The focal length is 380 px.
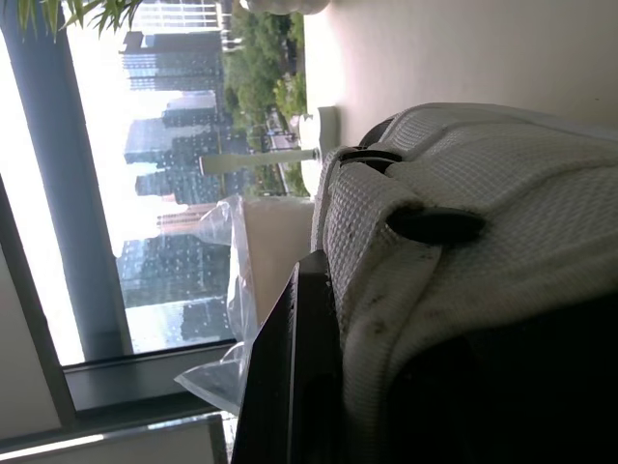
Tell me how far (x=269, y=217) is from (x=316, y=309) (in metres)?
0.360

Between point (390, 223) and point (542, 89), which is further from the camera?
point (542, 89)

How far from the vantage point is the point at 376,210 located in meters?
0.063

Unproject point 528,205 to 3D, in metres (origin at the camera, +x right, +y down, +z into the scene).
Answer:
(0.035, -0.004, 0.060)

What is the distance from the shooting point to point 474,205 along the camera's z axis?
6.3 cm

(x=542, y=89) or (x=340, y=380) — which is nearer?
(x=340, y=380)

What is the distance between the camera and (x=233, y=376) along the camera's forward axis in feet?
1.437

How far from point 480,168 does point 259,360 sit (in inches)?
2.06

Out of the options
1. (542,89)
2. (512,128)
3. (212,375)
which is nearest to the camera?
(512,128)

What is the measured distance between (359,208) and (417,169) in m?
0.026

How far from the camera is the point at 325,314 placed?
0.062m

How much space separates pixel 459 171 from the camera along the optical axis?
0.241ft

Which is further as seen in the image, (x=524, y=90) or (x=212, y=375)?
(x=212, y=375)

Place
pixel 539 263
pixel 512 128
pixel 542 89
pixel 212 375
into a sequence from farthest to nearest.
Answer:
pixel 212 375 → pixel 542 89 → pixel 512 128 → pixel 539 263

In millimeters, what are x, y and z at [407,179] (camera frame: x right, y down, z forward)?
(21, -11, 82)

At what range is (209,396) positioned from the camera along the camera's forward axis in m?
0.429

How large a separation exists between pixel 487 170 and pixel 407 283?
0.091 feet

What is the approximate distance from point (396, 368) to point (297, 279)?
0.079 feet

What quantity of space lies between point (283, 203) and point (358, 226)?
0.368 meters

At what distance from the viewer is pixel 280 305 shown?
7.1cm

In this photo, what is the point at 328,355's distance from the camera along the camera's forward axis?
0.057m

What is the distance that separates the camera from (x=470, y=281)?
5.7 cm

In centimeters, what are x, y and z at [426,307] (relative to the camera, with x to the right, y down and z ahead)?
(1.7, 1.1, 5.7)
